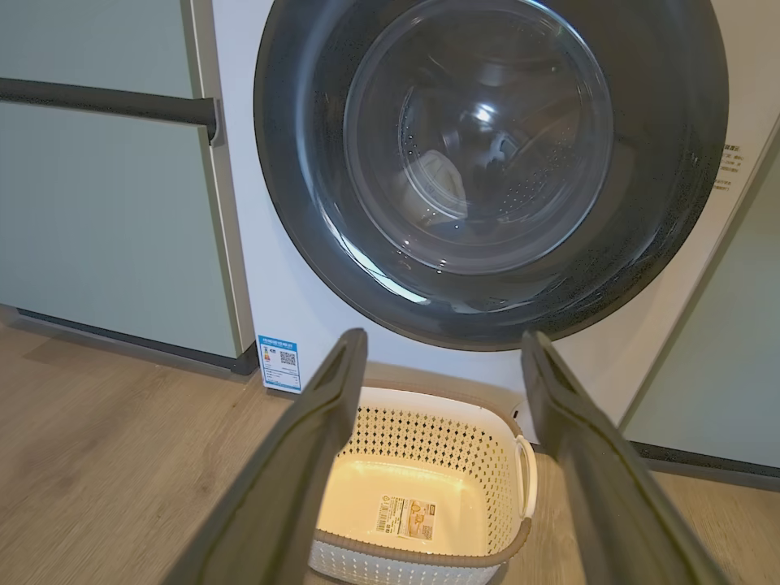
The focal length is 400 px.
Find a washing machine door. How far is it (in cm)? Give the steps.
Location: (655, 163)
Edge pixels: (263, 175), (716, 175)
Size in the image = 716 - 263 = 453 px
Actual size ≈ 48.5 cm
Distance from the camera = focal length × actual size / size in the image = 400 × 48.5 / 453 = 42.8 cm
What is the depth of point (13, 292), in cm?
71.6
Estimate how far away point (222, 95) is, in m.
0.481
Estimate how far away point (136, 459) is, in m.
0.604
